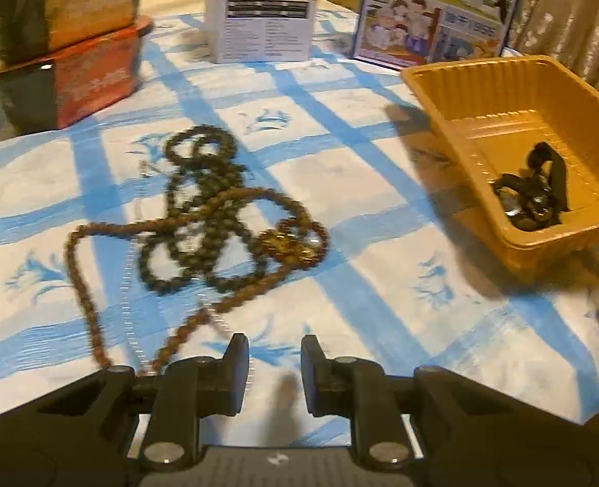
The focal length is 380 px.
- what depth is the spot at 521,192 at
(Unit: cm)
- 26.6 cm or so.
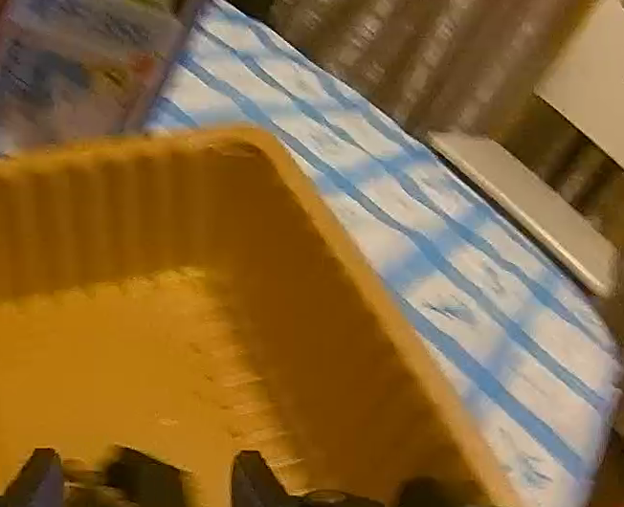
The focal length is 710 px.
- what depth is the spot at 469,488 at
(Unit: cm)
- 22.0 cm or so.
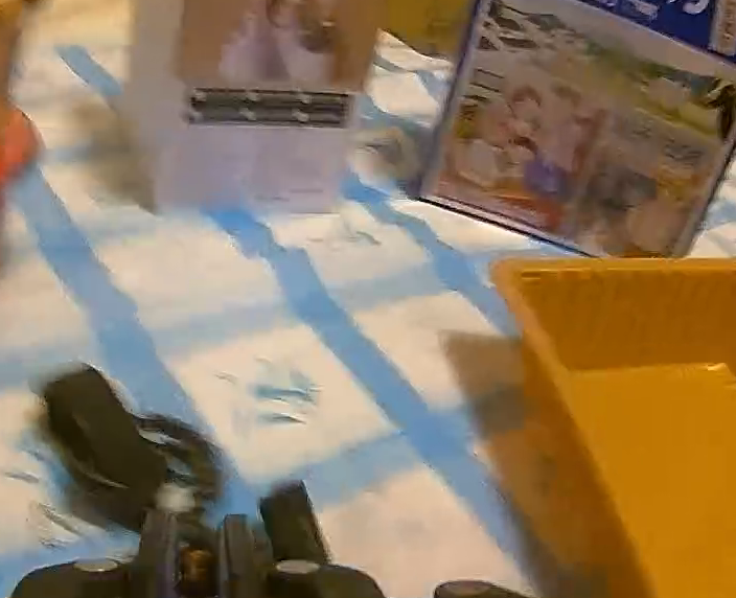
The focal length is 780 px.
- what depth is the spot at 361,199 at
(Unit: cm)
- 56.8 cm or so.
